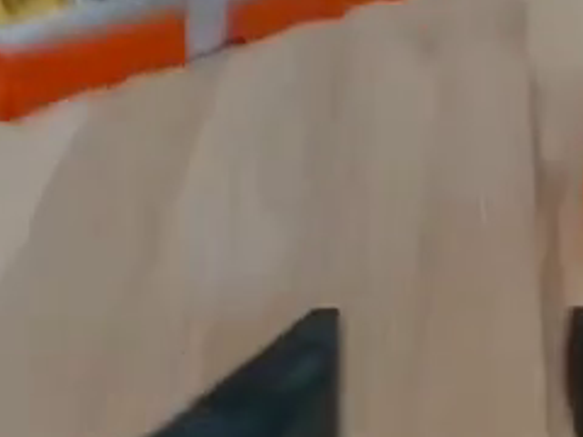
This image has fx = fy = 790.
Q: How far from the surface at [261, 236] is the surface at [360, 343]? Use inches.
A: 2.2 inches
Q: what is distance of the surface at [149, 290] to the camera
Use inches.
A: 10.7 inches
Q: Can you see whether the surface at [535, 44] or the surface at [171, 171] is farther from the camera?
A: the surface at [535, 44]
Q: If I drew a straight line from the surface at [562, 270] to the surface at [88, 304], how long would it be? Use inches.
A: 6.7 inches
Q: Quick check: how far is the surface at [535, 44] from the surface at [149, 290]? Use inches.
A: 9.1 inches
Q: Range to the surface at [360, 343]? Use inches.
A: 10.4 inches
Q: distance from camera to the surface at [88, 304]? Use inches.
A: 10.5 inches
